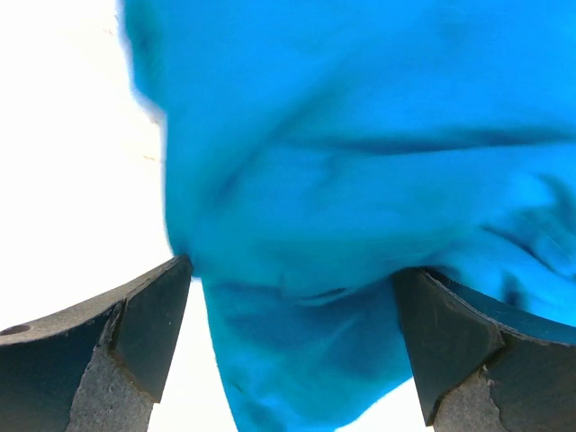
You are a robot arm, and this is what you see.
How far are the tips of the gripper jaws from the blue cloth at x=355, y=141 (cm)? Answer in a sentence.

The distance from the fingertips to the blue cloth at x=355, y=141 is 6 cm.

